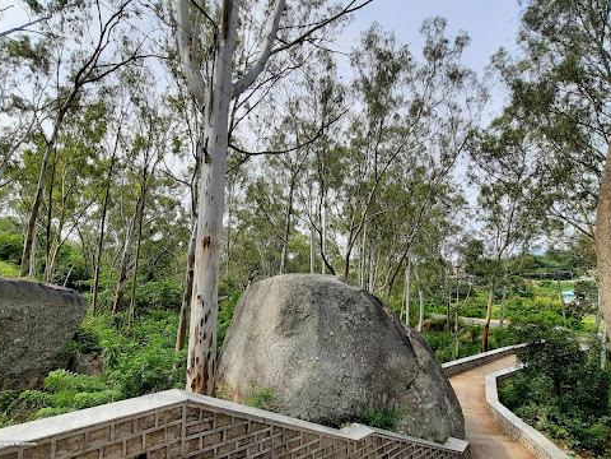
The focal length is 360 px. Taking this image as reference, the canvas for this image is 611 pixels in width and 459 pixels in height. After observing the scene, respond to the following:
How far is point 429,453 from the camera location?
6.14 m

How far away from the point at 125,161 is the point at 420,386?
14015mm

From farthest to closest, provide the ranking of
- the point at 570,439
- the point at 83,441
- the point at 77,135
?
1. the point at 77,135
2. the point at 570,439
3. the point at 83,441

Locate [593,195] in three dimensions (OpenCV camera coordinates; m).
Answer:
(10.84, -1.27, 13.34)

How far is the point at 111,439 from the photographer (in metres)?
2.27

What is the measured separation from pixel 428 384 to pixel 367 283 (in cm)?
1262

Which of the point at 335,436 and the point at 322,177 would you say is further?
the point at 322,177

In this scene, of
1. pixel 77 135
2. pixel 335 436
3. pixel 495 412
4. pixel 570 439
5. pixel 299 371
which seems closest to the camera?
pixel 335 436

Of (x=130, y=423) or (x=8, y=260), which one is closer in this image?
(x=130, y=423)

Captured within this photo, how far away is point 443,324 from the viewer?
2797 cm

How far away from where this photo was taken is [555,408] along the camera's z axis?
9.14 metres

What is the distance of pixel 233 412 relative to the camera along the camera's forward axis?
3.01m

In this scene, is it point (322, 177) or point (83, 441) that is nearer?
point (83, 441)

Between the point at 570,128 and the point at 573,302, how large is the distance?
1523 centimetres

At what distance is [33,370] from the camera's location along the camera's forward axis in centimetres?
634

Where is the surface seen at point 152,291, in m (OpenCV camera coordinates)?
(-7.89, 3.18, 18.53)

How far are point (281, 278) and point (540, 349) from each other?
798 cm

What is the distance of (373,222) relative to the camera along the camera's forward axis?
19538mm

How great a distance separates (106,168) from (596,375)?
1784 centimetres

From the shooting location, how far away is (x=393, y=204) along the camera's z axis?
1731cm

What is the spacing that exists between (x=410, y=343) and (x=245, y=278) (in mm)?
20600

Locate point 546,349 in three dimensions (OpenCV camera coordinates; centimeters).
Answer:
(671, 334, 988)

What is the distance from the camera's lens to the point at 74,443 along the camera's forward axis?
6.94 feet
